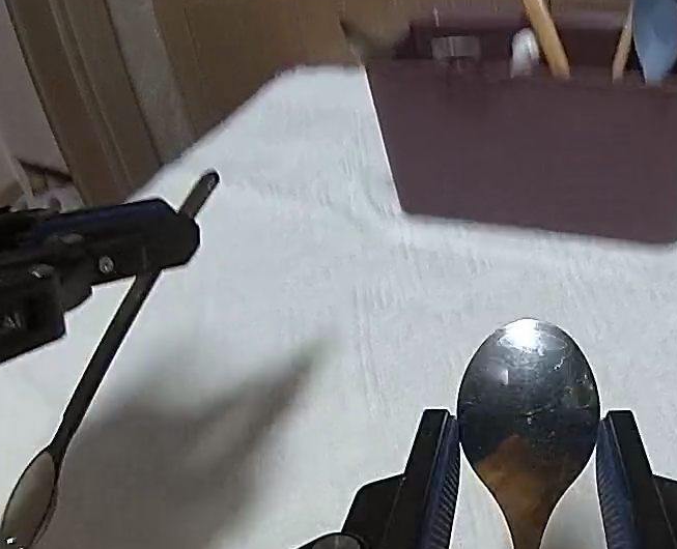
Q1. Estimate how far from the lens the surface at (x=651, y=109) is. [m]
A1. 0.26

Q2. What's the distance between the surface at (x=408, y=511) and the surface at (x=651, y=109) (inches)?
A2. 10

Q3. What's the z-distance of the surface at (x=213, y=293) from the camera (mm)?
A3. 392

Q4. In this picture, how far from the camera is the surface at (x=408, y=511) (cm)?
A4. 9

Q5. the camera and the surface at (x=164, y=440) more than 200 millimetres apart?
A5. yes

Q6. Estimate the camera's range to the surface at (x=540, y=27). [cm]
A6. 33

